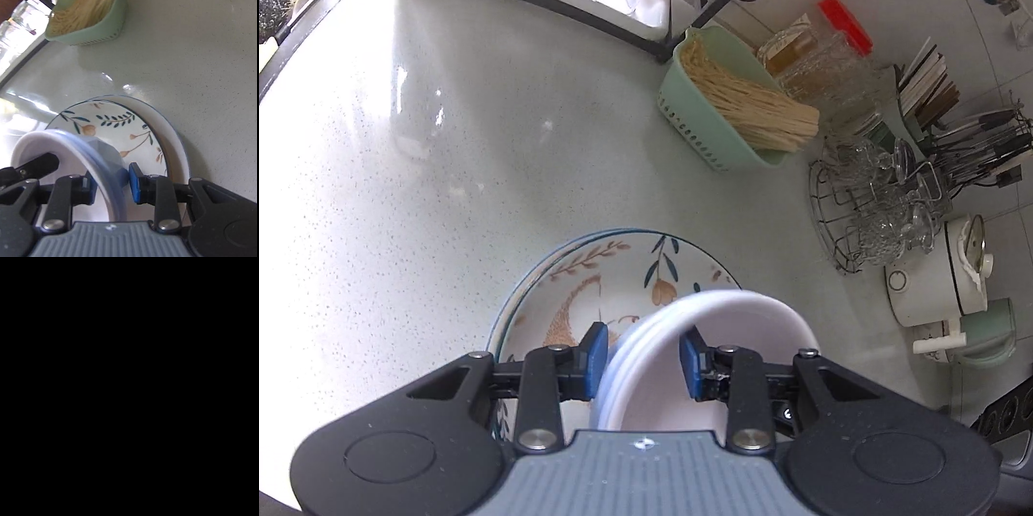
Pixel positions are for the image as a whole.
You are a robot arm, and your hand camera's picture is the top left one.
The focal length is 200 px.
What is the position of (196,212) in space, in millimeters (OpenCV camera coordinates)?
(29, 35, 73)

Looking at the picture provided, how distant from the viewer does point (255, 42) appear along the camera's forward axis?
194mm

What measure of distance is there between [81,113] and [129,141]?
6.9cm

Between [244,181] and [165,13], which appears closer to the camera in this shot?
[244,181]

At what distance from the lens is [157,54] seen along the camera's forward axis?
0.252m

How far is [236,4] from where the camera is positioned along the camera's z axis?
0.691ft

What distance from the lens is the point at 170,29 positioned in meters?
0.250

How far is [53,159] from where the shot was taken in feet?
0.538

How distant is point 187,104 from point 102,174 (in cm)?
15.0

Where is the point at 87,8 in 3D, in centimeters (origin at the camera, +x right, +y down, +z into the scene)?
(-5.6, -17.4, 24.3)

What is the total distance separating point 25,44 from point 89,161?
411 mm

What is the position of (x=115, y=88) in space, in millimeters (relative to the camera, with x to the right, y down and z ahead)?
(-17, -57, 270)

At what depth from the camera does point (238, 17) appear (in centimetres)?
20.8

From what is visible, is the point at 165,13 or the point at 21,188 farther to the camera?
the point at 165,13

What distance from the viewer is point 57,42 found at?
0.353 meters

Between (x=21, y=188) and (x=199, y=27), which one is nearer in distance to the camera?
(x=21, y=188)

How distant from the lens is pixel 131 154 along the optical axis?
0.686 feet

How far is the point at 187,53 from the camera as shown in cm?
23.3

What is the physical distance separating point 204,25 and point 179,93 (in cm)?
10.7

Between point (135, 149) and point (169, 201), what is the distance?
134 mm

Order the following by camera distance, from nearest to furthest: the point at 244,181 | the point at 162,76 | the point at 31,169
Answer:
the point at 31,169 → the point at 244,181 → the point at 162,76

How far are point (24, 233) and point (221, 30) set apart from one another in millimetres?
282

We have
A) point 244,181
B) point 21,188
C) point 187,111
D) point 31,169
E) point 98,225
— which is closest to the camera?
point 98,225
